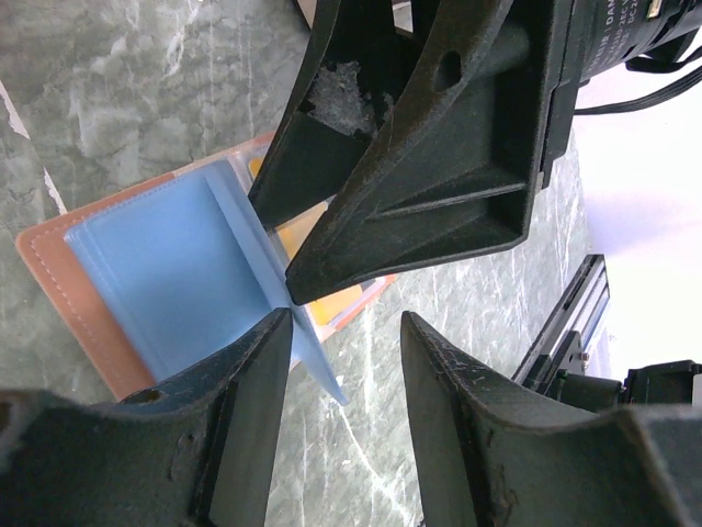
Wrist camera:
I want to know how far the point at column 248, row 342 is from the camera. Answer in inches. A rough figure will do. The depth is 4 inches.
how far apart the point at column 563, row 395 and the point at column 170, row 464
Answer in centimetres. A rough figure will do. About 48 centimetres.
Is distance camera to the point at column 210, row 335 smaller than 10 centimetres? Nope
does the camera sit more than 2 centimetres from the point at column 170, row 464 Yep
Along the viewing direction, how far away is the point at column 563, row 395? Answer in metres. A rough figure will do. Maybe 0.45 metres.
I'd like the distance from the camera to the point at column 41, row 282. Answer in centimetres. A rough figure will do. Somewhere near 14 centimetres.
